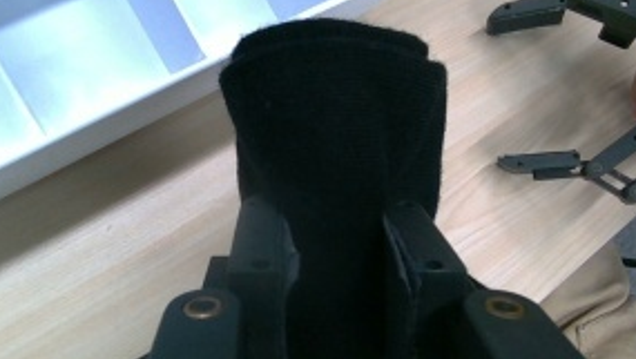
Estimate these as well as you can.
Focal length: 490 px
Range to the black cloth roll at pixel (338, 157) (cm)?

9.3 cm

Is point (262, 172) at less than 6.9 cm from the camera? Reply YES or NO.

NO

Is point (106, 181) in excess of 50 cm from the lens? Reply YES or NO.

NO

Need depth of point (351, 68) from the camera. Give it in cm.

8.8 cm

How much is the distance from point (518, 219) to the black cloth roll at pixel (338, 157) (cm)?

23.5 cm

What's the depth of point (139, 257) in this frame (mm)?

206 mm

